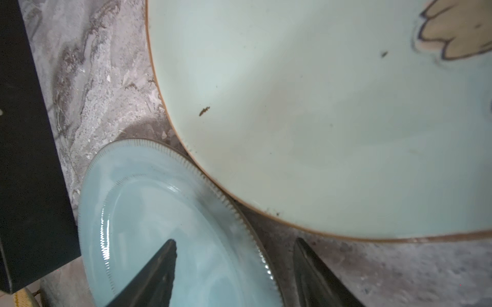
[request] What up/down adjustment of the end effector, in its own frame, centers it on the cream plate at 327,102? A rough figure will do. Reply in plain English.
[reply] In the end effector frame, the vertical misalignment between the approach axis and the cream plate at 327,102 is 7 centimeters up.
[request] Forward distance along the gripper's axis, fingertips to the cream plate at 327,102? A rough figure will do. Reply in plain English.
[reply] Along where the gripper points, the separation between its tips and the cream plate at 327,102 is 2 centimeters.
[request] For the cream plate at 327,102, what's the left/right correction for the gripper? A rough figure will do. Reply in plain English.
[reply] Centering the tool tip on the cream plate at 327,102 calls for a sideways translation of 5 centimeters to the right.
